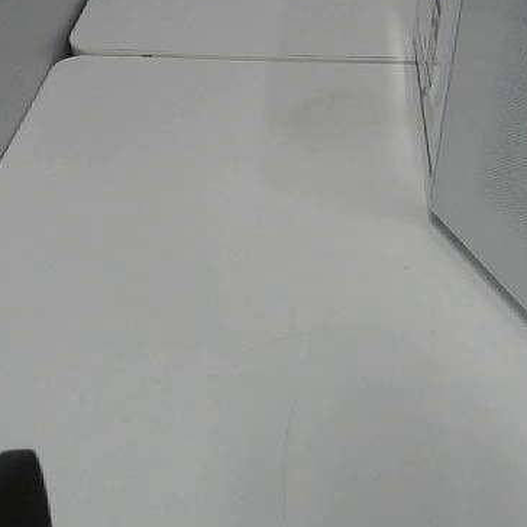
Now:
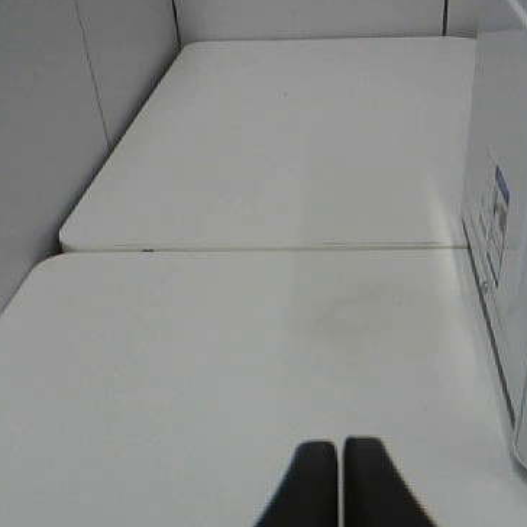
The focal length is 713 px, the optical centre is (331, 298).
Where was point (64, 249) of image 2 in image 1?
[75, 52]
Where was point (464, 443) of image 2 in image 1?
[396, 202]
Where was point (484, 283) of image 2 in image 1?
[424, 88]
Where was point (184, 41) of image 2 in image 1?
out of view
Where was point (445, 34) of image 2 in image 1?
out of view
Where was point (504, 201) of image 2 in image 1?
[438, 15]
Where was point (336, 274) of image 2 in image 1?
[306, 81]
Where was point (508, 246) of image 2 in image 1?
[438, 51]
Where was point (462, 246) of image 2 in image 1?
[411, 62]
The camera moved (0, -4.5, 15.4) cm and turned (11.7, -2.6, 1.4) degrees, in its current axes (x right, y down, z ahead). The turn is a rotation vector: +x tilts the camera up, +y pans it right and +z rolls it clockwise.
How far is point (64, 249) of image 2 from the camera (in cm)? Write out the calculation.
In image 1: (75, 52)
Lens distortion: small
Without the rotation = (75, 52) rotated by (-11.7, 2.6, -1.4) degrees = (118, 214)
Shift in x = 118 - 64 = 54 px
Pixels from centre = 118 - 331 = -213 px
Depth = (focal length × move right - pixels from centre × move ahead) / shift = (713 × 0 - (-213) × 15.4) / 54 = (0 - (-3280.2)) / 54 = 3280.2 / 54 = 60.7 cm
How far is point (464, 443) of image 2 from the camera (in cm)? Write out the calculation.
In image 1: (396, 202)
Lens distortion: small
Without the rotation = (396, 202) rotated by (-11.7, 2.6, -1.4) degrees = (428, 346)
Shift in y = 346 - 443 = -97 px
Pixels from centre = 346 - 298 = 48 px
Depth = (focal length × move down - pixels from centre × move ahead) / shift = (713 × (-4.5) - 48 × 15.4) / (-97) = (-3208.5 - 739.2) / (-97) = -3947.7 / (-97) = 40.7 cm
